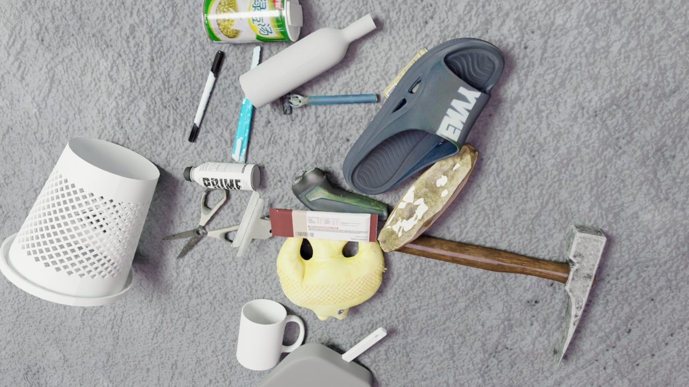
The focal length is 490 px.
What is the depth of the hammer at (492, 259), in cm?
74.1
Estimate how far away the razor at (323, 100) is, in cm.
70.6
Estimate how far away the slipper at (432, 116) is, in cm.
64.5
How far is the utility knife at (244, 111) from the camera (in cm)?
73.4
